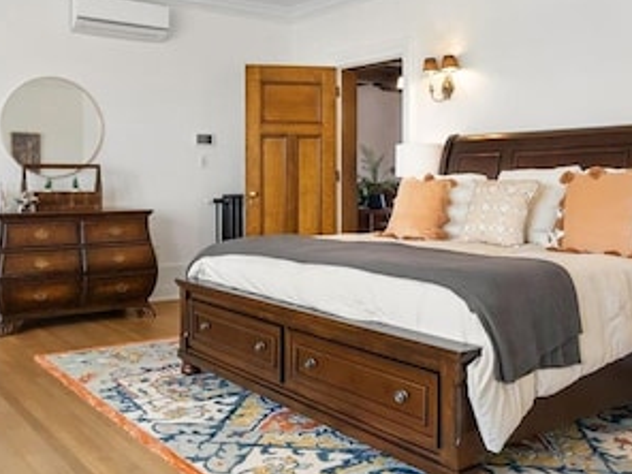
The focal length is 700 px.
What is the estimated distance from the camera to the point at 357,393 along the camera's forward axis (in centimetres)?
272

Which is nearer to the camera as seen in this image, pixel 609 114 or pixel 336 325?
pixel 336 325

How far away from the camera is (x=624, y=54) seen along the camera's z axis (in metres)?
4.17

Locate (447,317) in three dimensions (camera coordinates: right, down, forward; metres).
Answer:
(0.45, 0.27, 2.46)

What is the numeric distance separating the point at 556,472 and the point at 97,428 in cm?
185

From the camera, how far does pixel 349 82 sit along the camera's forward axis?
6.39 m

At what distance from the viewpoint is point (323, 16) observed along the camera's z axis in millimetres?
6408

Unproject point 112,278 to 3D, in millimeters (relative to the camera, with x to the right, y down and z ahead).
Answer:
(-1534, 305, 5233)

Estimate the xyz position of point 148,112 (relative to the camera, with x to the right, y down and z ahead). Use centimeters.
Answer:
(-146, -109, 596)

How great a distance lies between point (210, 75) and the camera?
6.33 m

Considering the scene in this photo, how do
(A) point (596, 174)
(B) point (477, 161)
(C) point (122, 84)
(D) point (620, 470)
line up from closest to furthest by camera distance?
(D) point (620, 470) → (A) point (596, 174) → (B) point (477, 161) → (C) point (122, 84)

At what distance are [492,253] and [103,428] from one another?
6.31ft

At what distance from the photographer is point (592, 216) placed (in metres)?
3.50

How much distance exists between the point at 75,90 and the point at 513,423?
4.45 meters

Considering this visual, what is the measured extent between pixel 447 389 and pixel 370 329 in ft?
1.31

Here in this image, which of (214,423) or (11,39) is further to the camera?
(11,39)

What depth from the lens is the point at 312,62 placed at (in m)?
6.57

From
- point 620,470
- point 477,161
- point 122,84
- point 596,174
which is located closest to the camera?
point 620,470

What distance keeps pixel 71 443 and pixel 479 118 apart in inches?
137

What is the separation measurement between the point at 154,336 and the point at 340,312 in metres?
2.32

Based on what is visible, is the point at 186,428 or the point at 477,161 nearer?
the point at 186,428

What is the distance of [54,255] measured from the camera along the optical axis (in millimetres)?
4962

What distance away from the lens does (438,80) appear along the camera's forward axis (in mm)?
5240
